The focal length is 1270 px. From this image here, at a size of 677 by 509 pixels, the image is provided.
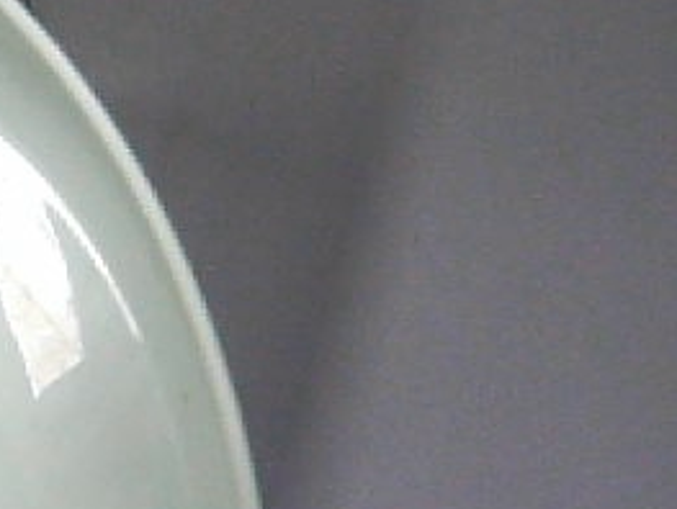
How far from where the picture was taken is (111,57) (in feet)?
6.036

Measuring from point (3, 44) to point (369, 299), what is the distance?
1.258m

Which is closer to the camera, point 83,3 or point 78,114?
point 78,114

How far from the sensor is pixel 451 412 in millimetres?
1289

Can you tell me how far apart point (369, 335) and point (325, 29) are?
613 millimetres

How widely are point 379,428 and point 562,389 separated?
0.626 feet

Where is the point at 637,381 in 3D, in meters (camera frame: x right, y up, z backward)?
(0.303, -0.130, -1.293)

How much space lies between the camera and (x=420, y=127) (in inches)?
64.67

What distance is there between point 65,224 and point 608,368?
119.1 cm

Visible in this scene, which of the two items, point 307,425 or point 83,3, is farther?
point 83,3

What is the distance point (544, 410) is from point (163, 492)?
1151 millimetres

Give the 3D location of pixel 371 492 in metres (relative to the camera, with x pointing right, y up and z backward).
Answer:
(0.034, -0.233, -1.224)

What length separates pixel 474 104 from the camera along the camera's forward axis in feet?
5.465

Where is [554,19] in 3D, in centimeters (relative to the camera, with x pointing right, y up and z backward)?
(29.7, 32.3, -178.5)

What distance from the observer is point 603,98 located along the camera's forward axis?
1.641 metres

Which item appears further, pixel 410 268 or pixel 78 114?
pixel 410 268

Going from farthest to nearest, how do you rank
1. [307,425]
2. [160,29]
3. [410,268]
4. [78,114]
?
1. [160,29]
2. [410,268]
3. [307,425]
4. [78,114]

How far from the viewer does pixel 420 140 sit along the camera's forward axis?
5.318ft

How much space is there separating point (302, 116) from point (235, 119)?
0.091 meters

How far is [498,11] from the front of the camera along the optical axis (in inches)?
71.53

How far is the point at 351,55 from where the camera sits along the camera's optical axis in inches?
70.01

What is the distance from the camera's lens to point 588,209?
1.492m

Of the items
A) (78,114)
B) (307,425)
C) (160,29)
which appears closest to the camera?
(78,114)
